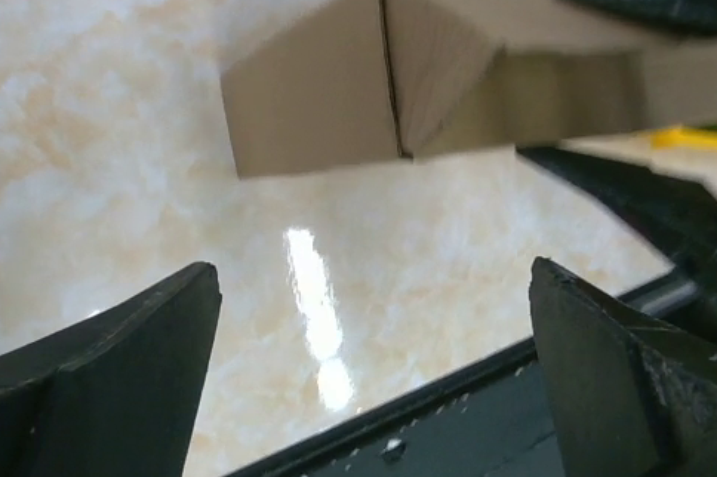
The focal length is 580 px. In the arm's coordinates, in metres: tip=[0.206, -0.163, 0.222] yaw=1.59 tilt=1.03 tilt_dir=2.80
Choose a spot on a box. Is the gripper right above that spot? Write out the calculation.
Box: at (414, 67)
Going straight down, the gripper lands at: (191, 256)
Gap right in the image: about 0.024 m
Gap up in the image: about 0.063 m
Image right, in the arm's axes = (cos(yaw), sin(yaw)) = (cos(1.59), sin(1.59)) = (-0.019, 1.000)
Image up, in the arm's axes = (-sin(yaw), cos(yaw)) = (-1.000, -0.019)
Move = gap right * image right + gap up * image up = 0.024 * (-0.019, 1.000) + 0.063 * (-1.000, -0.019) = (-0.063, 0.023) m
Goal = tip + move = (0.206, -0.163) + (-0.063, 0.023) = (0.143, -0.140) m
Distance to move = sqrt((-0.063)^2 + 0.023^2) = 0.067 m
Lined up (within 0.02 m)? 0.067 >= 0.02, so no
